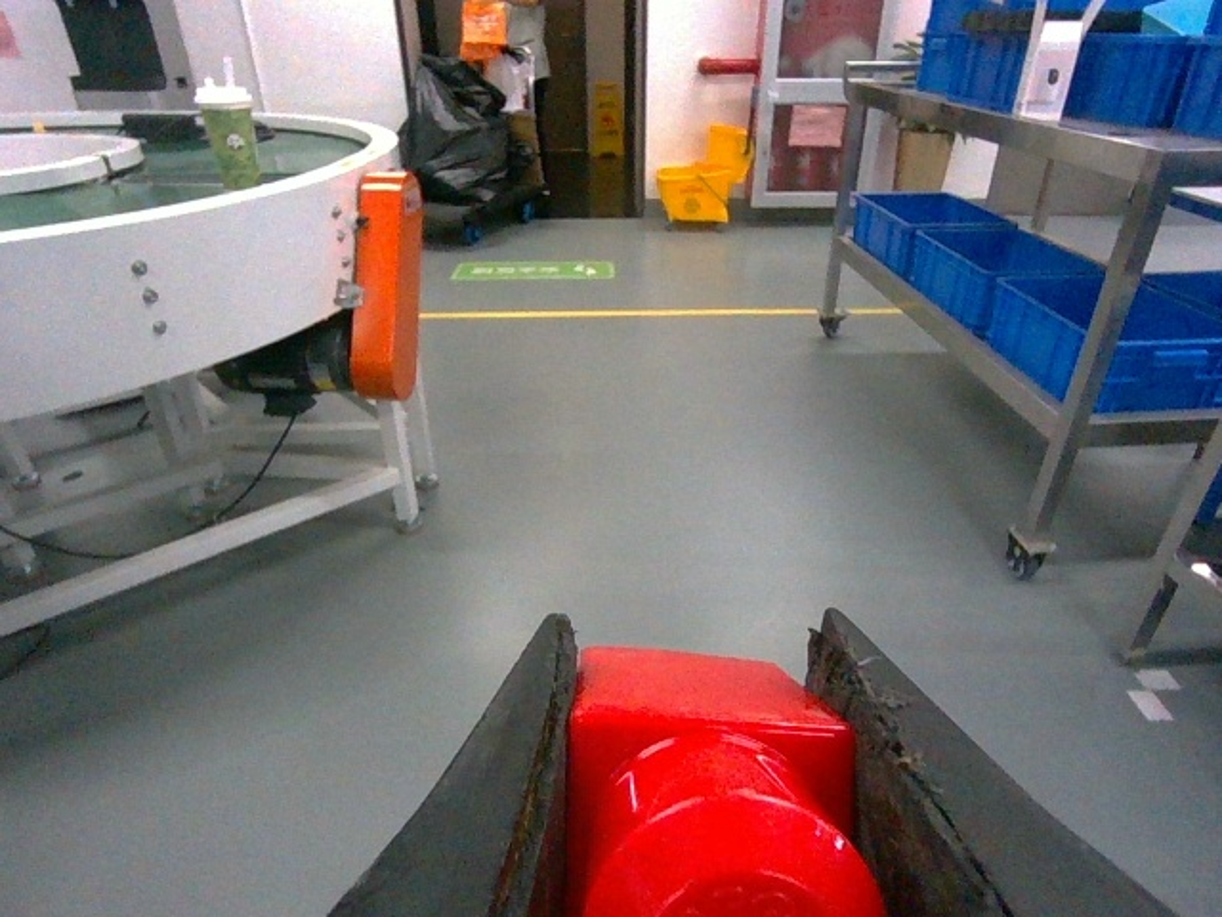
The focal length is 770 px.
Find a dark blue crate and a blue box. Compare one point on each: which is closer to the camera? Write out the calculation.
Dark blue crate: at (961, 266), depth ≈ 196.2 cm
Blue box: at (1127, 75), depth ≈ 165.1 cm
Comparison: 165.1 < 196.2
Answer: blue box
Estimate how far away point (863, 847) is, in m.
0.081
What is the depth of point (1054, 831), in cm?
6.5
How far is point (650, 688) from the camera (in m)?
0.089
